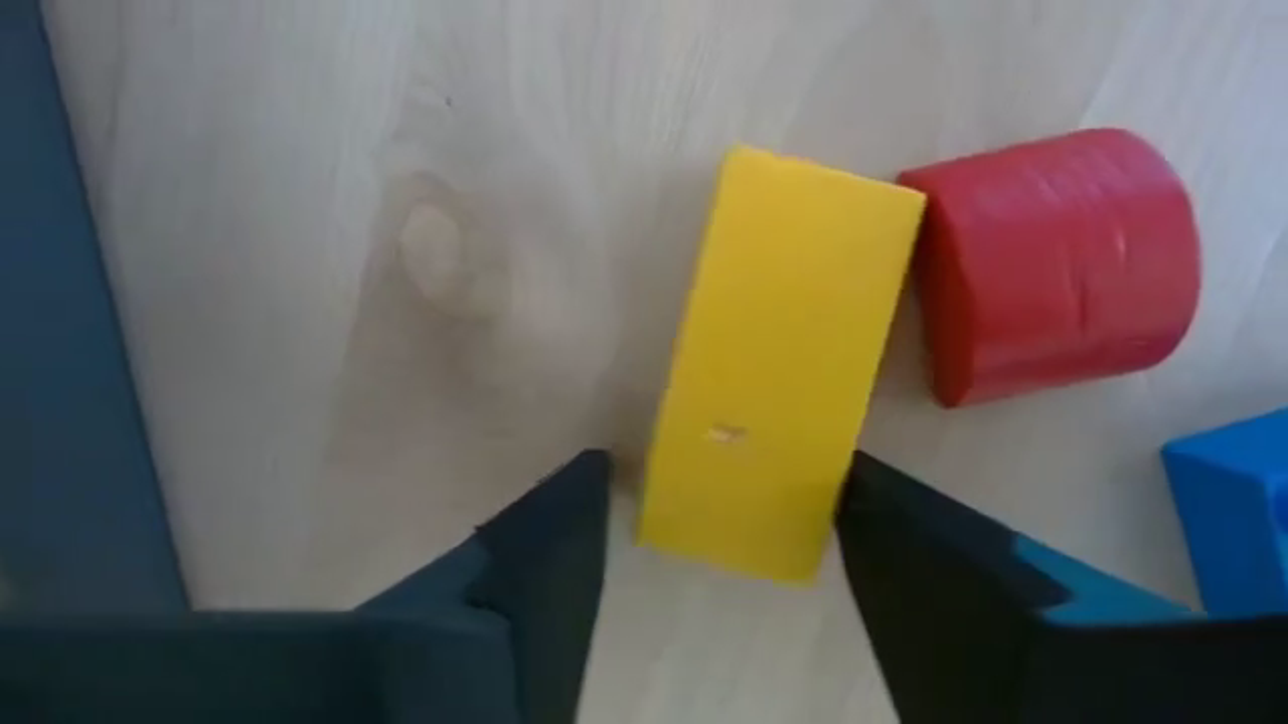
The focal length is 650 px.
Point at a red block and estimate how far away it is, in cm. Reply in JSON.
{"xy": [1049, 262], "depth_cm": 9.0}
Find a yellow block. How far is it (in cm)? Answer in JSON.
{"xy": [775, 360], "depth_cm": 9.3}
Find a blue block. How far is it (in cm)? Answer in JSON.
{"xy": [1230, 493], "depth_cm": 10.4}
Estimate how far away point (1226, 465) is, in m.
0.103
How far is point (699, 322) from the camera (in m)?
0.094
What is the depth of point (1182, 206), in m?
0.089
